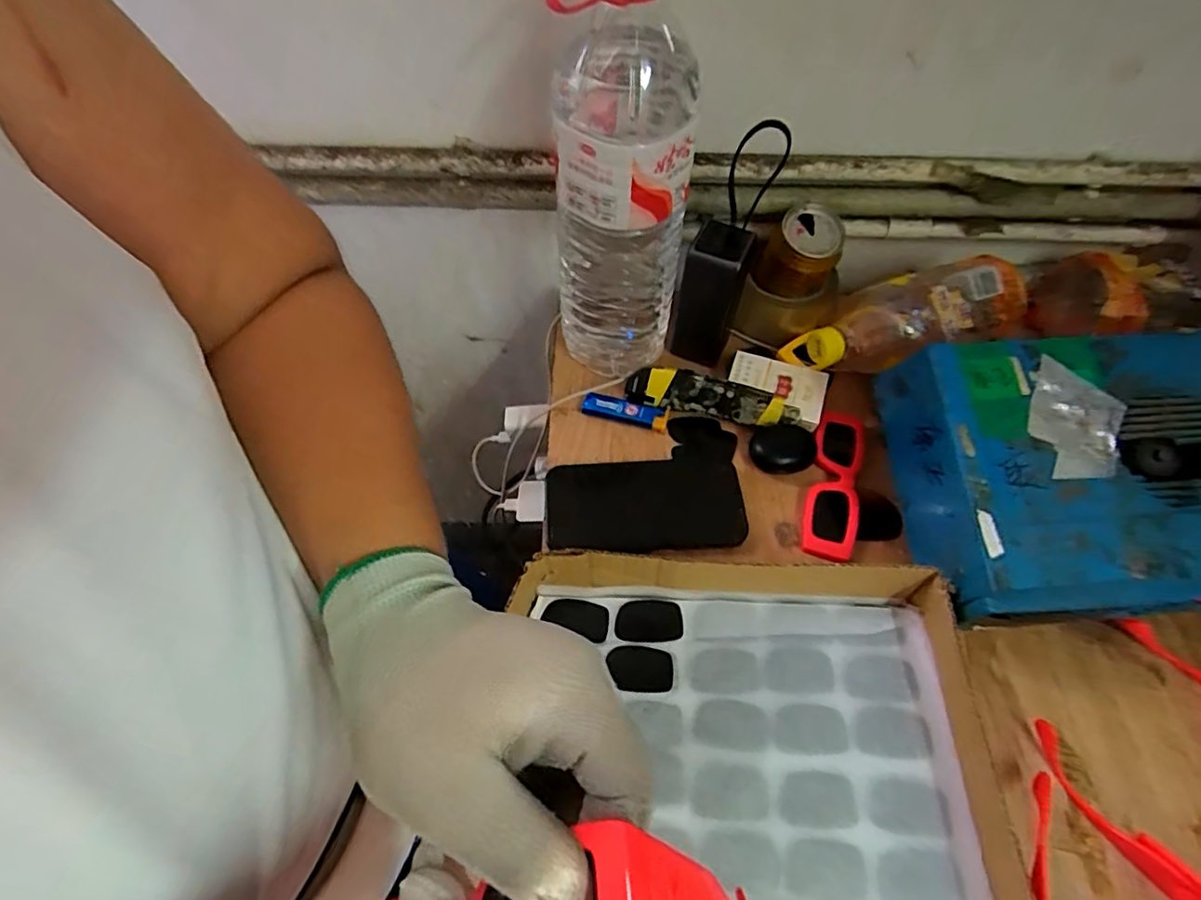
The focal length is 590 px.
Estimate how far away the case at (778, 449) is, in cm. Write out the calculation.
Edge pixels: (748, 449), (816, 449)
Actual size across the view ≈ 6.1 cm
Apparent size = 816 - 748 = 68 px
Depth = focal length × actual size / apparent size = 590 × 6.1 / 68 = 52.9 cm
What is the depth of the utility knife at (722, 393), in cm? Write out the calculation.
Edge pixels: (626, 381), (800, 412)
Actual size across the view ≈ 16.4 cm
Apparent size = √((800 - 626)² + (412 - 381)²) = 177 px
Depth = focal length × actual size / apparent size = 590 × 16.4 / 177 = 54.7 cm
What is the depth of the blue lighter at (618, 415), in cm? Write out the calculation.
Edge pixels: (582, 401), (667, 422)
Actual size across the view ≈ 8.2 cm
Apparent size = √((667 - 582)² + (422 - 401)²) = 88 px
Depth = focal length × actual size / apparent size = 590 × 8.2 / 88 = 55.0 cm
